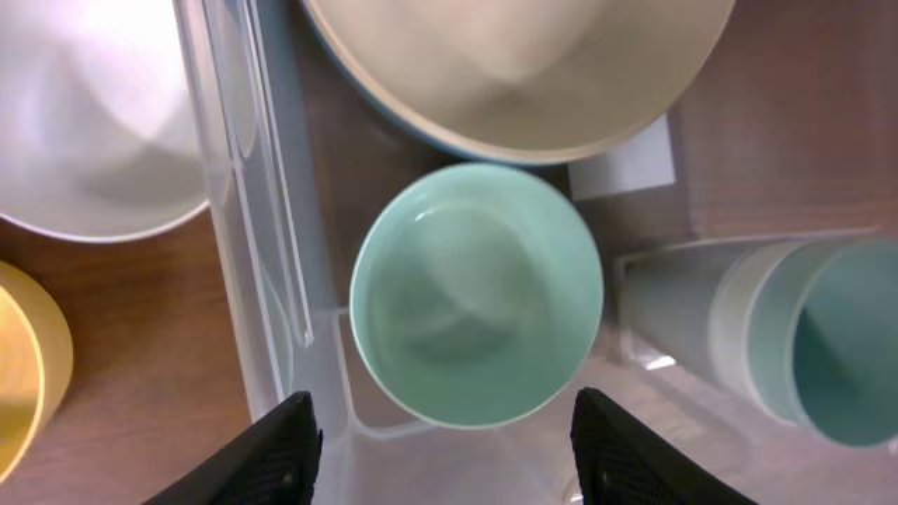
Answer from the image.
(1) Quick question: the bowl at (525, 79) or the green cup at (474, 292), which is farther from the gripper's fingertips? Answer in JSON.
Solution: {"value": "bowl"}
(2) What 3D move in camera directions (left/right, up/down, forward/back) takes the green cup at (474, 292) to the position of the mint cup at (824, 314)? I need it in inches. Use signs: + is right and up and forward. Answer in JSON.
Solution: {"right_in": 6, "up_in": 0, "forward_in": -2}
